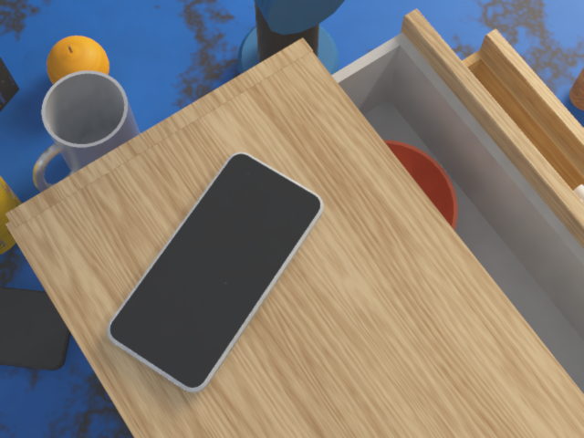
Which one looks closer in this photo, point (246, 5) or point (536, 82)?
point (536, 82)

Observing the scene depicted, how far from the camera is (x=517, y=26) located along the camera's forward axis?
931 mm

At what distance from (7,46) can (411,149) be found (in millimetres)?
476

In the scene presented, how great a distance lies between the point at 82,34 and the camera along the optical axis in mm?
928

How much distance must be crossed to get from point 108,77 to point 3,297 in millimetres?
228

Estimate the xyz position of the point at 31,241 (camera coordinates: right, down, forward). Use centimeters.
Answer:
(-17.0, 1.5, 57.3)

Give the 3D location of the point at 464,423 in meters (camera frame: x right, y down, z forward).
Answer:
(0.105, 0.124, 0.532)

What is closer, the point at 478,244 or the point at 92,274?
the point at 92,274

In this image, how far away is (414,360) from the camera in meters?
0.546

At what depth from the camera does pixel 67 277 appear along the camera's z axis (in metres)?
0.565

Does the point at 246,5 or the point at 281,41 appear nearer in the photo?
the point at 281,41

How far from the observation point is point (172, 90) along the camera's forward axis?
2.969ft

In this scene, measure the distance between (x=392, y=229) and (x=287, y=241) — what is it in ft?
0.230

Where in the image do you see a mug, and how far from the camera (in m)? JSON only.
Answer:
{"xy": [84, 121], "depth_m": 0.862}

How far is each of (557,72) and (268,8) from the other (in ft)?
1.172

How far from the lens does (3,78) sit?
34.16 inches

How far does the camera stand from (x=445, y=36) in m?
0.927

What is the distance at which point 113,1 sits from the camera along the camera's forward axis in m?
0.942
